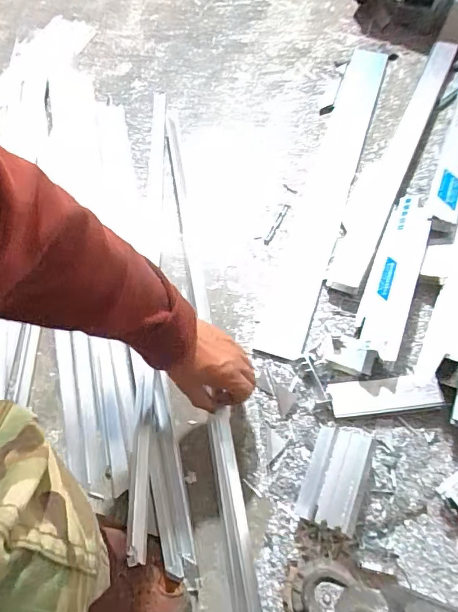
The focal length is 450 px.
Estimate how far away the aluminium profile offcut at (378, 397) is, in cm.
58.1
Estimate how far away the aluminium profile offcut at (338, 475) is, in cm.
52.5
